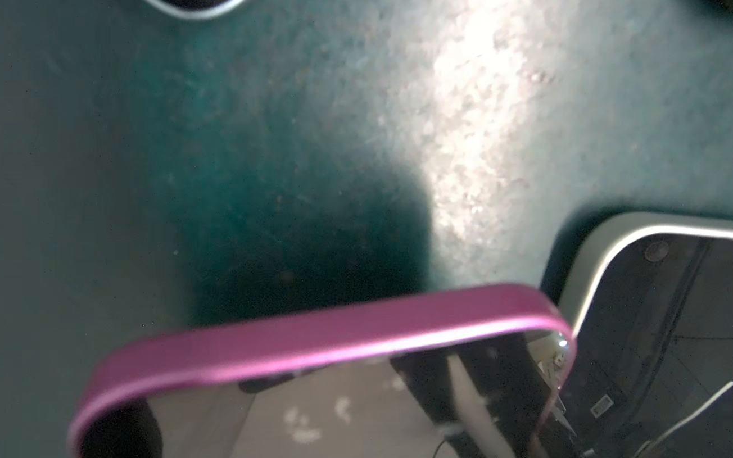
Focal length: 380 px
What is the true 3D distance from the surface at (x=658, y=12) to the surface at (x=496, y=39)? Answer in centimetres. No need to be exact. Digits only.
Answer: 3
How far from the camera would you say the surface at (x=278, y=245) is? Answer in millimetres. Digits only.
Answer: 85
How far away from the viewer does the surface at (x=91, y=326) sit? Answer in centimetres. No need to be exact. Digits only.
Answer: 9
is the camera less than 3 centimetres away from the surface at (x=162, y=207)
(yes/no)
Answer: No.
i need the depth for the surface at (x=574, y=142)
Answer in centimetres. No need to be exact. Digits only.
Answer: 9
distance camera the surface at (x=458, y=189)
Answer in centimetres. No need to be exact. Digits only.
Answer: 9
